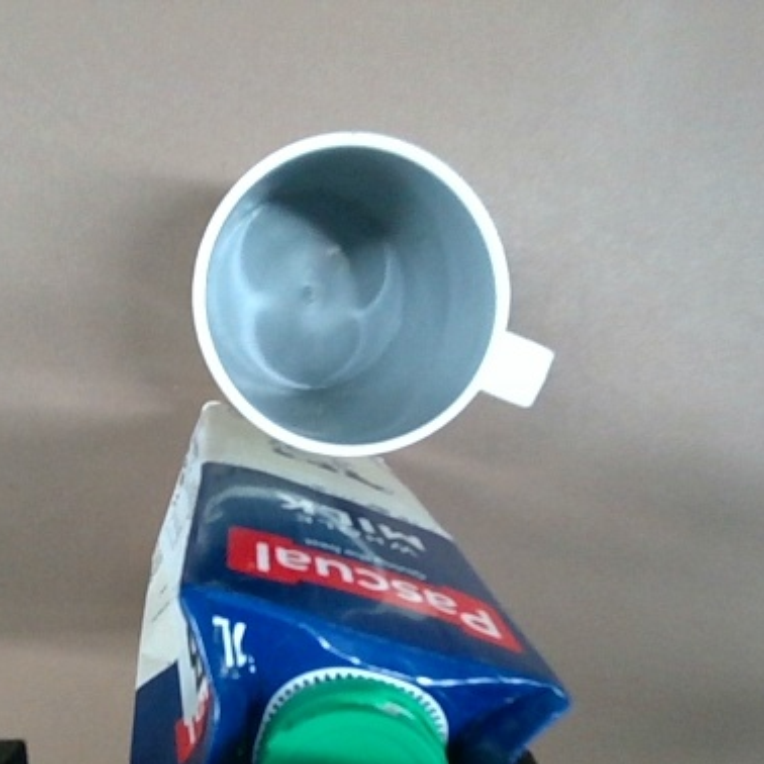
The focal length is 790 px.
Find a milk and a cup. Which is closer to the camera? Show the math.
Milk: at (344, 688), depth ≈ 11.9 cm
Cup: at (352, 294), depth ≈ 29.5 cm
Comparison: 11.9 < 29.5
Closer to the camera: milk
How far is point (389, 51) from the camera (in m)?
0.273
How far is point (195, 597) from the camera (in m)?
0.125
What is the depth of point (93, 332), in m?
0.287
